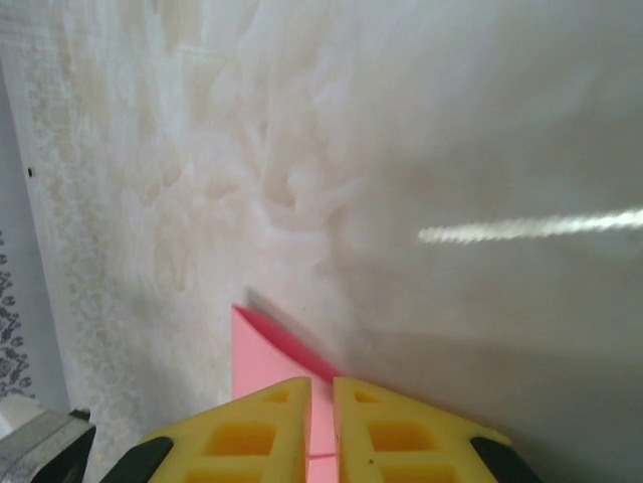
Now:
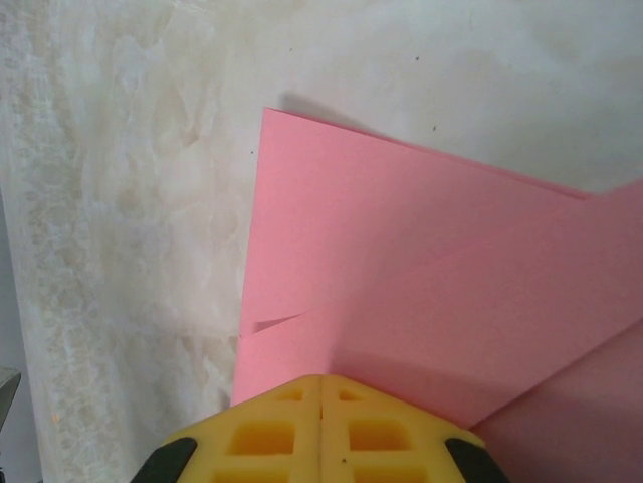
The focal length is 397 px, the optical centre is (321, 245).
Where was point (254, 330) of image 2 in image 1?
hidden
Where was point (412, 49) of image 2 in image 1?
[302, 300]
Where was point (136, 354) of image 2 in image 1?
[155, 428]
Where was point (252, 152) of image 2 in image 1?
[220, 317]
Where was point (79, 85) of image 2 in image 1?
[98, 203]
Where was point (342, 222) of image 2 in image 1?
hidden
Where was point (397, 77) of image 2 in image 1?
[296, 314]
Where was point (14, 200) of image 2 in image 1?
[52, 264]
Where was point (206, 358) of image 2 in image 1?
hidden
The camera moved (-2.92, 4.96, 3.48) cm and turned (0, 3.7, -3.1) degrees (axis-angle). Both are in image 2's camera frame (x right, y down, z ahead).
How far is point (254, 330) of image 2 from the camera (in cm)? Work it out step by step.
Same point in image 1: hidden, so can't triangulate
Depth by eye ≈ 11.3 cm
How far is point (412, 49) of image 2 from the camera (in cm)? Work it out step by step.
Same point in image 1: (302, 300)
Lens distortion: small
With the camera's turn undone = (302, 300) rotated by (0, -3.7, 3.1) degrees = (273, 298)
Shift in y = 298 - 49 = 249 px
Pixels from centre = 298 - 245 = 53 px
Depth = (focal length * move down - pixels from centre * move ahead) / shift = (397 * 4.96 - 53 * 3.48) / 249 = (1969.12 - 184.44) / 249 = 1784.68 / 249 = 7.2 cm
